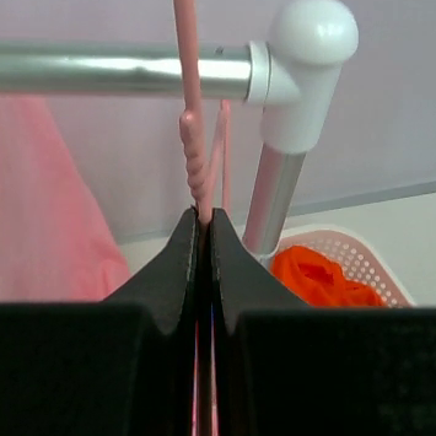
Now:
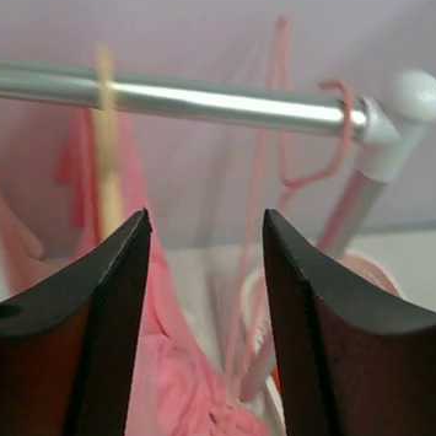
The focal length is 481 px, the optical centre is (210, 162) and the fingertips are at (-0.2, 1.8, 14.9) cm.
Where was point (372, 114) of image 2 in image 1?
[256, 64]
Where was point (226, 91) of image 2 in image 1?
[58, 50]
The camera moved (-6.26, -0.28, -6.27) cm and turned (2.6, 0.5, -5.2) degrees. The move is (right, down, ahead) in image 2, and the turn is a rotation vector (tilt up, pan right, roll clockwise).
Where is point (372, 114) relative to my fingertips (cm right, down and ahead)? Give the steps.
Same point in image 1: (256, 64)
Lens distortion: small
Corrected for the turn = (256, 64) rotated by (-2.6, -0.5, 5.2) degrees = (259, 91)
Parallax in x = 259 - 372 = -113 px
Pixels from centre = 259 - 210 = 49 px
Depth = (focal length × move right - pixels from centre × move ahead) / parallax = (481 × (-6.26) - 49 × (-6.27)) / (-113) = (-3011.06 - (-307.23)) / (-113) = -2703.83 / (-113) = 23.9 cm
Right of the camera = (x - centre x) × depth / focal length = (372 - 210) × 23.9 / 481 = 8.0 cm
Down from the camera = (y - centre y) × depth / focal length = (114 - 162) × 23.9 / 481 = -2.4 cm
Offset = (right, down, depth) - fingertips = (8.0, -2.4, 23.9) - (-0.2, 1.8, 14.9) = (8.2, -4.2, 9.0) cm
Between the fingers? no
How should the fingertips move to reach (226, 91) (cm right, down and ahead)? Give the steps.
Same point in image 1: (58, 50)
Lens distortion: small
Corrected for the turn = (58, 50) rotated by (-2.6, -0.5, 5.2) degrees = (65, 59)
Parallax in x = 65 - 226 = -161 px
Pixels from centre = 65 - 210 = -145 px
Depth = (focal length × move right - pixels from centre × move ahead) / parallax = (481 × (-6.26) - (-145) × (-6.27)) / (-161) = (-3011.06 - 909.15) / (-161) = -3920.21 / (-161) = 24.3 cm
Right of the camera = (x - centre x) × depth / focal length = (226 - 210) × 24.3 / 481 = 0.8 cm
Down from the camera = (y - centre y) × depth / focal length = (91 - 162) × 24.3 / 481 = -3.6 cm
Offset = (right, down, depth) - fingertips = (0.8, -3.6, 24.3) - (-0.2, 1.8, 14.9) = (1.0, -5.4, 9.4) cm
Between the fingers? no
